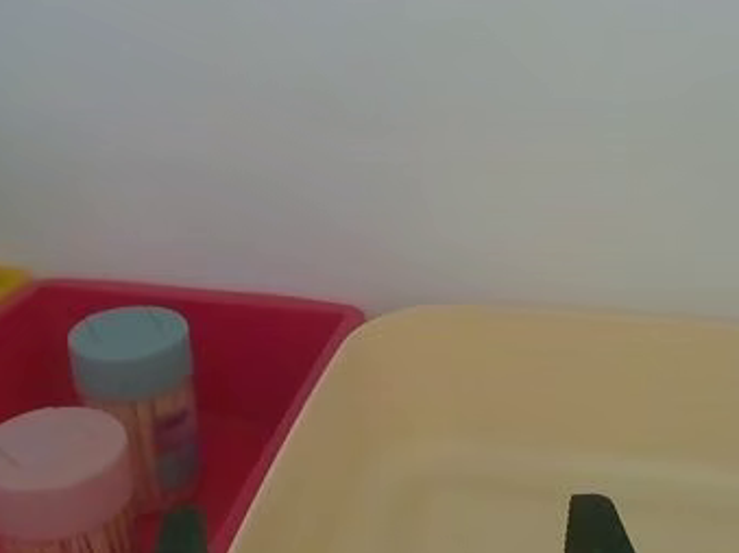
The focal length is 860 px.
### how far away is the spot at (x=391, y=275) from the camera in this shot
Give it in cm.
41 centimeters

### how far away is the spot at (x=626, y=75) from the camera in this shot
Give it in cm.
34 centimeters

### how far away is the spot at (x=506, y=493) from the camera in this shot
Give it in cm.
38 centimeters

### how far away is the spot at (x=249, y=234) from the camera in this shot
Give it in cm.
42 centimeters

### how far away is the spot at (x=134, y=64) from the camera in this shot
Give it in cm.
40 centimeters

### how far away is the spot at (x=408, y=412) from the camera in this shot
Give it in cm.
40 centimeters

### Estimate the real-world distance between the spot at (x=626, y=75) and the spot at (x=134, y=64). Give it in cm.
22 centimeters

### What distance is the spot at (x=219, y=207) from the camera at? Give it in cm.
42 centimeters

